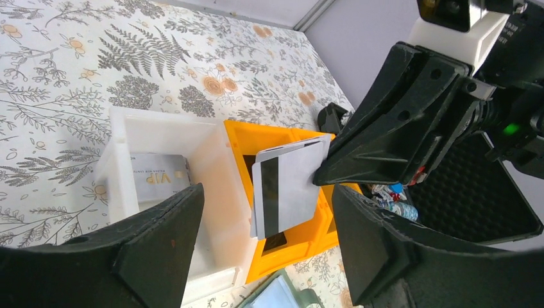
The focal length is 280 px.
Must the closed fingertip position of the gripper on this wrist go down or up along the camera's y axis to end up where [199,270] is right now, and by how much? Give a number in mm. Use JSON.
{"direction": "down", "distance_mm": 105}

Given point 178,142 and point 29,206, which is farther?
point 178,142

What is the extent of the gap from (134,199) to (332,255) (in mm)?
344

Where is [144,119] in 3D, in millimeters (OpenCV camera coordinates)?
(-120, -35, 256)

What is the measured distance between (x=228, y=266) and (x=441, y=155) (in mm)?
231

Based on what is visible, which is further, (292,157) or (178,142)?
(178,142)

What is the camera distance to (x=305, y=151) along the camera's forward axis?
0.190 meters

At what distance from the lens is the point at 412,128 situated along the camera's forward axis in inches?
8.24

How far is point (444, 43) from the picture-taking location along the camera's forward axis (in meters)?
0.196

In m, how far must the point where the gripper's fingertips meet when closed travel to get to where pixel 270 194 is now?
0.048

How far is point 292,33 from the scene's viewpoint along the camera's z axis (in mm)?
814

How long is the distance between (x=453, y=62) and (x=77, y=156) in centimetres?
33.7

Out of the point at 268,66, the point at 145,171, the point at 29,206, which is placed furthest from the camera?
the point at 268,66

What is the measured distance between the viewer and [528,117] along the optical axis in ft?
0.795

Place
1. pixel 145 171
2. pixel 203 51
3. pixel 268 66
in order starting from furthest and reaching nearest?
1. pixel 268 66
2. pixel 203 51
3. pixel 145 171

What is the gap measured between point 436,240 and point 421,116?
0.498 ft

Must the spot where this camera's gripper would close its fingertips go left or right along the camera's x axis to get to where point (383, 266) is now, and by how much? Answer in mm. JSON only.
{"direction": "right", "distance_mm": 35}

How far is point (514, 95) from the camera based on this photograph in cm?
25.2

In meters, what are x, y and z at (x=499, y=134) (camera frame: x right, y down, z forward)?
(0.221, -0.022, 0.267)

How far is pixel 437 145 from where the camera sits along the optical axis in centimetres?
21.3

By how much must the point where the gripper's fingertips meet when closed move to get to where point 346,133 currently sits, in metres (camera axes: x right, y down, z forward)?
(0.058, -0.037, 0.061)

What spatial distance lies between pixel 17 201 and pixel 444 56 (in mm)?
352

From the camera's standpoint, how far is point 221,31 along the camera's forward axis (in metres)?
0.564

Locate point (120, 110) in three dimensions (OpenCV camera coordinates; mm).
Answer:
(-135, -41, 242)

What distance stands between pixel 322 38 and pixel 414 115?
76.7 cm

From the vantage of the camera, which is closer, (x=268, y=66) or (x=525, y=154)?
(x=525, y=154)

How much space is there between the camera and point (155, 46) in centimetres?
42.0
